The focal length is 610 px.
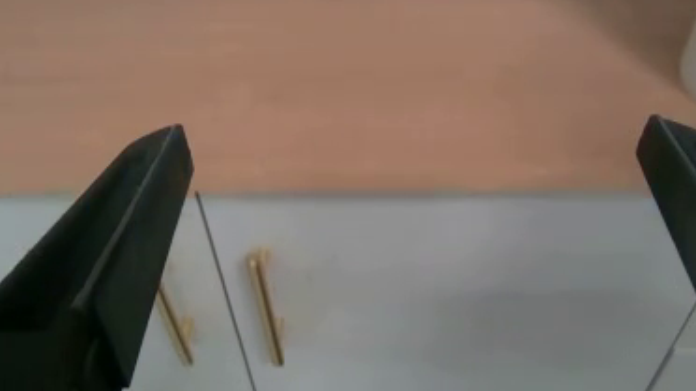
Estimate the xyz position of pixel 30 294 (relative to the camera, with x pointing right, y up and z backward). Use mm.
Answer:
(-44, -14, -86)

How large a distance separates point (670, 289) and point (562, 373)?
0.165 m

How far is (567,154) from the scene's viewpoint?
14.64 inches

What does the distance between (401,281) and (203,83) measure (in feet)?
0.676

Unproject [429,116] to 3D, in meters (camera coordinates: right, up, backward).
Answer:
(0.055, 0.053, -0.405)

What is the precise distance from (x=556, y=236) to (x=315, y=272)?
0.550 ft

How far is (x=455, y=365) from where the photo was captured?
0.561 metres

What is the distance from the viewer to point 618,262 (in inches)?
16.60

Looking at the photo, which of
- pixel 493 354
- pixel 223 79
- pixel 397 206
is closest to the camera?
pixel 397 206

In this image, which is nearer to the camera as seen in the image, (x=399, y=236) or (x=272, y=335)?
(x=399, y=236)

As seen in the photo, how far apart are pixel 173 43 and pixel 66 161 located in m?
0.149

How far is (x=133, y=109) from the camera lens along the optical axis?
432 mm

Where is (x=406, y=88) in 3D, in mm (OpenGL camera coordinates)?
(42, 77, -430)

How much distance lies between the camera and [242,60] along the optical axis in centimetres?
47.1

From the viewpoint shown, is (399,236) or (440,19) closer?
(399,236)

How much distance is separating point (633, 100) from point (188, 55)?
33.4cm

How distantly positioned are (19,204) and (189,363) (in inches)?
8.62

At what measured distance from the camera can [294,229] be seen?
0.396 meters

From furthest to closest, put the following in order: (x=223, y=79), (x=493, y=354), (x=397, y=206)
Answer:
(x=493, y=354) → (x=223, y=79) → (x=397, y=206)

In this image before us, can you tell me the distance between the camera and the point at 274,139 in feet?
1.306

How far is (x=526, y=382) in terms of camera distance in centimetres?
59.4

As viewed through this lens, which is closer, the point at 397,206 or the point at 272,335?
the point at 397,206

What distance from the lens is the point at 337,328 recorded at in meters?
0.503
